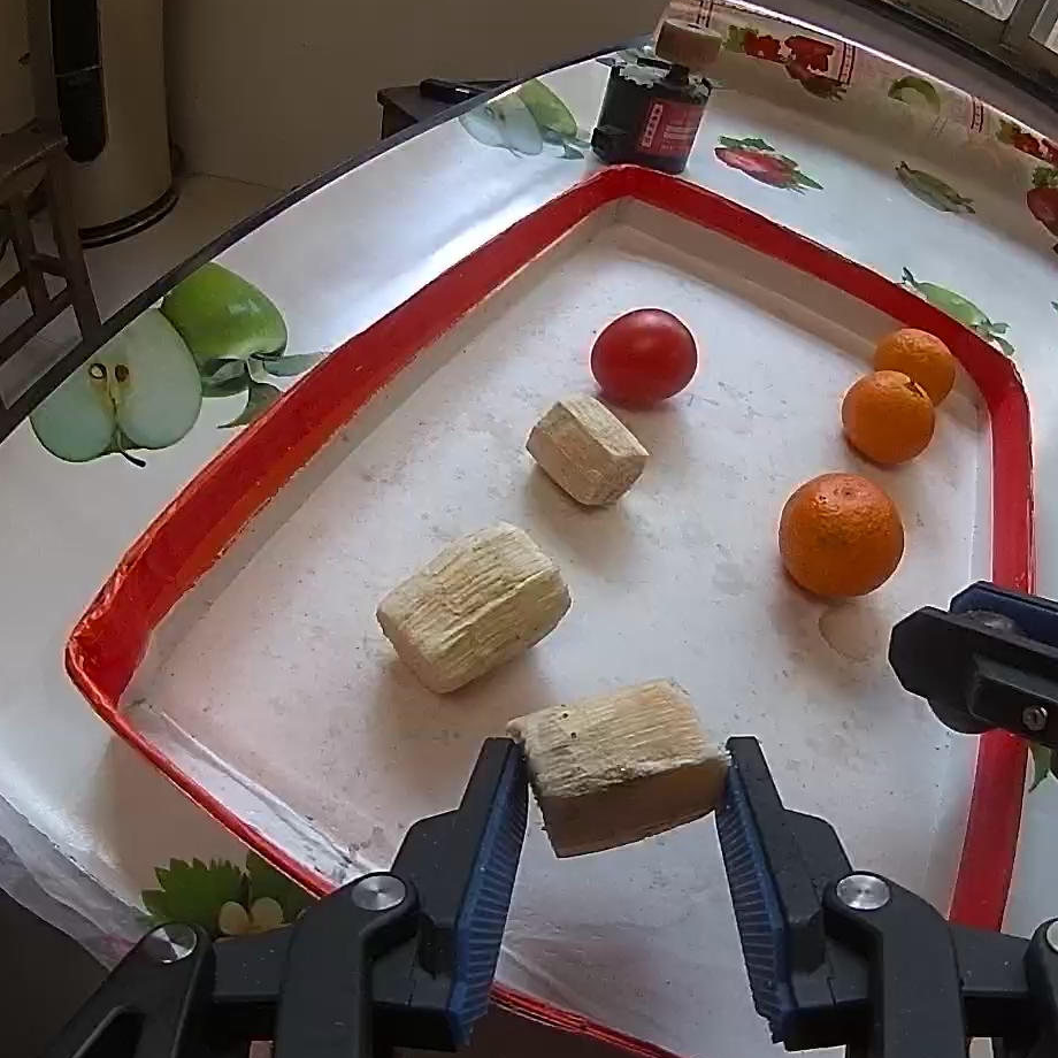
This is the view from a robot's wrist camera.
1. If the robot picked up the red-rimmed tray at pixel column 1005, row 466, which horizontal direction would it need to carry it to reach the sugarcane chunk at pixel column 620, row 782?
Left.
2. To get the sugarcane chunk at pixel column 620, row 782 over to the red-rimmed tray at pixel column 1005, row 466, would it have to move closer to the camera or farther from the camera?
Farther.
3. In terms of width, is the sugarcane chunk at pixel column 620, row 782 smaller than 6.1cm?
Yes.
